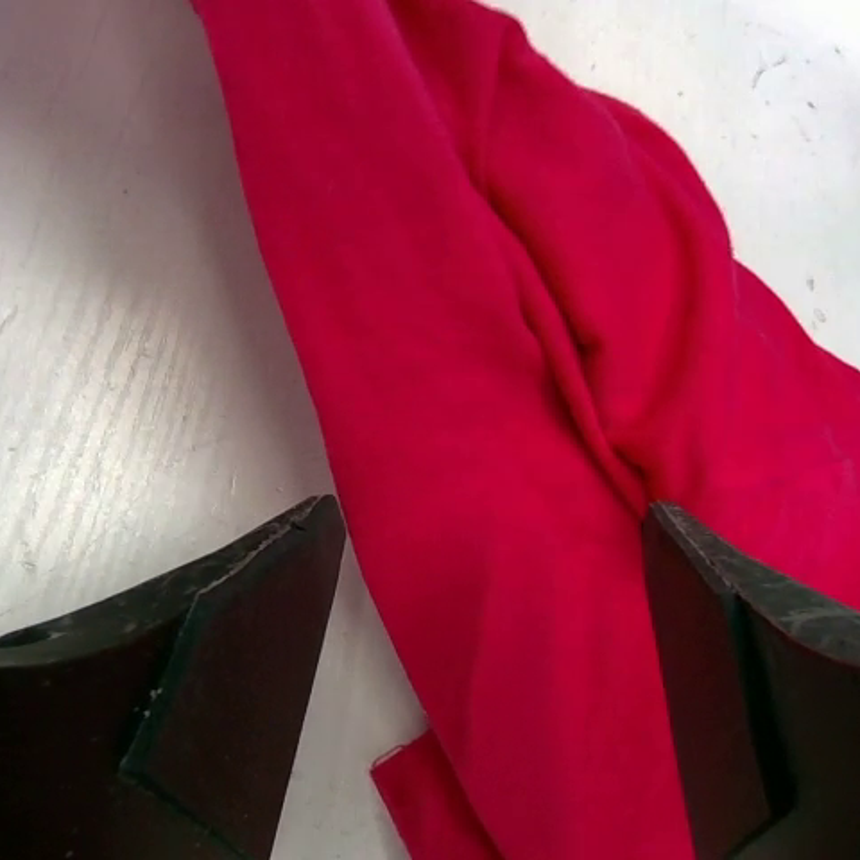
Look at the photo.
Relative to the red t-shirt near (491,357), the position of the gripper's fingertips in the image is lower.
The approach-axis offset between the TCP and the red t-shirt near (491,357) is 5.9 cm.
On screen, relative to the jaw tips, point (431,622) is lower.
